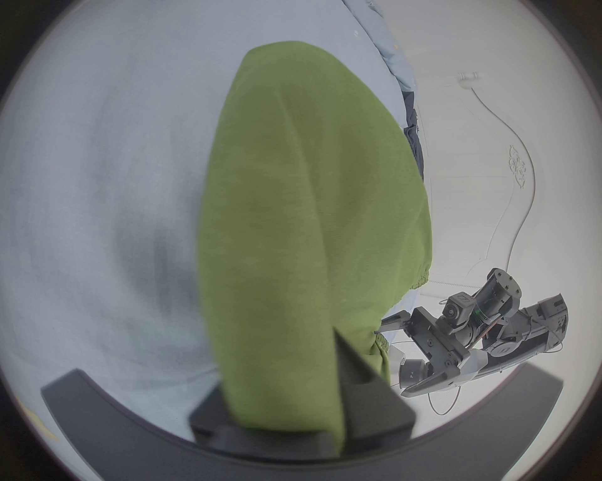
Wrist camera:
distance from camera to the point at [431, 279]: 26.3 inches
real distance the point at [431, 279] to the point at [419, 109]: 40.6 inches
which nearer the point at [428, 135] vs the point at [414, 363]: The point at [414, 363]
